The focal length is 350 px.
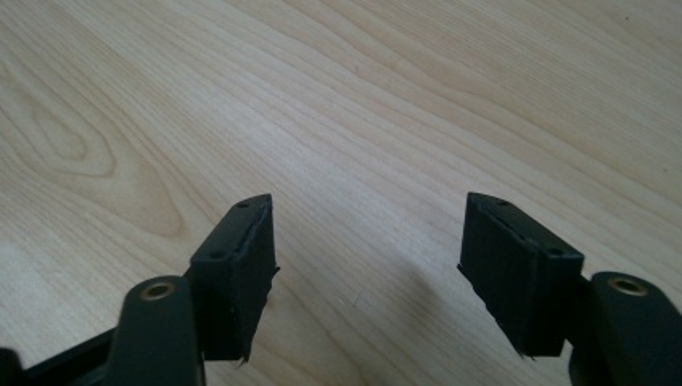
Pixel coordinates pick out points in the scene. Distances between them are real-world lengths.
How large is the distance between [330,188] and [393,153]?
0.031 metres

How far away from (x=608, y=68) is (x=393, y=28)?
0.371ft

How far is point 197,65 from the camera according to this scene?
0.514 feet

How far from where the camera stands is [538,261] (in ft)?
0.220

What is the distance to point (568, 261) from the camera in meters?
0.065

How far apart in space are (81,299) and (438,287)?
0.118 m

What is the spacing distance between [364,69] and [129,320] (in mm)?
141

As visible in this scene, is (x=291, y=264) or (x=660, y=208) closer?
(x=291, y=264)

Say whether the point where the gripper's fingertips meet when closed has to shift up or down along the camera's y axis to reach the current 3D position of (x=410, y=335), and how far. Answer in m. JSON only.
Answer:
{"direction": "down", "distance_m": 0.041}

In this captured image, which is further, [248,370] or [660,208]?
[660,208]

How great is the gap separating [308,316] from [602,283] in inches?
3.22

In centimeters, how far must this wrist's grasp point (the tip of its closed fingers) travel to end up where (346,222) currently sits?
1.9

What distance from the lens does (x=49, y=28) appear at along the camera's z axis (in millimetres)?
159

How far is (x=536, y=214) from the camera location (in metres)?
0.138

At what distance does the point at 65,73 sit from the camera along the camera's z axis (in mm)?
148

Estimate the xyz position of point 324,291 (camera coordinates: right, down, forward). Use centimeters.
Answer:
(-0.6, 3.4, 11.9)

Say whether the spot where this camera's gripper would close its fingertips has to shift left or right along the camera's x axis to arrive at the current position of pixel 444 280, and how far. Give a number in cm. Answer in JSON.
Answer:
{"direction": "right", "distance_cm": 2.8}

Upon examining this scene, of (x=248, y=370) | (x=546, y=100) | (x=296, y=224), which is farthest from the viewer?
(x=546, y=100)

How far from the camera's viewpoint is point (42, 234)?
4.69 inches

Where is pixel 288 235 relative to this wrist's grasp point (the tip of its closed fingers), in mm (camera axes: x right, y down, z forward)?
(-27, 9, 14)

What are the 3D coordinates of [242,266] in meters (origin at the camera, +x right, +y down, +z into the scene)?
(-0.019, 0.014, 0.068)

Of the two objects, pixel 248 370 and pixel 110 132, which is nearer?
pixel 248 370

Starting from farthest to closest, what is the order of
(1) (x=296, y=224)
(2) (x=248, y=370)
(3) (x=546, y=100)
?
(3) (x=546, y=100)
(1) (x=296, y=224)
(2) (x=248, y=370)

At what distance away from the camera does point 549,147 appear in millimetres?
153

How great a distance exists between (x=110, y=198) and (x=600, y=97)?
22.1cm

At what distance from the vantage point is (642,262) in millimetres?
133

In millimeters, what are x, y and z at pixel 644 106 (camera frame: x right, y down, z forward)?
(148, -42, 169)
